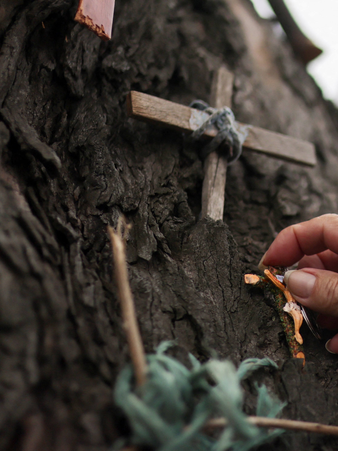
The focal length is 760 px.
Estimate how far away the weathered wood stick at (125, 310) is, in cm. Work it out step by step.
Edge pixels: (119, 216), (139, 386)
Physical size ≈ 8.0 cm
Apparent size = √((139 − 119)² + (386 − 216)²) = 171 px
Depth = focal length × physical size ÷ apparent size = 760 × 8.0 ÷ 171 = 35.6 cm
